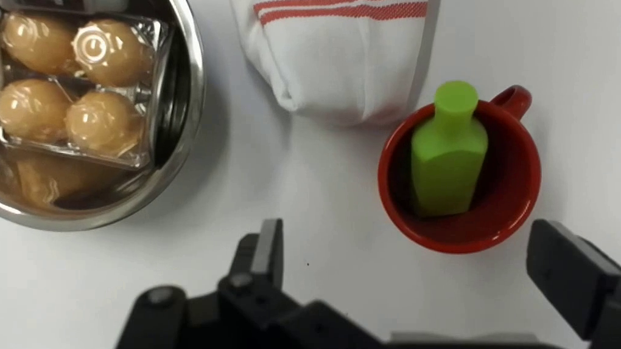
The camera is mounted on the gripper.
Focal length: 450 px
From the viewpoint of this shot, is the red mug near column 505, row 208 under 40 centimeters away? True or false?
true
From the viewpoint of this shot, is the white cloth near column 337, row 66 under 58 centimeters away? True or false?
true
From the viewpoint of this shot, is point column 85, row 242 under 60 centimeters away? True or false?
true
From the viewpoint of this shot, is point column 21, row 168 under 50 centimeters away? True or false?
true
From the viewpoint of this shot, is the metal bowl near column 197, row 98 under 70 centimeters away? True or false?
true
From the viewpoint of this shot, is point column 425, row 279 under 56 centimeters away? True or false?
true
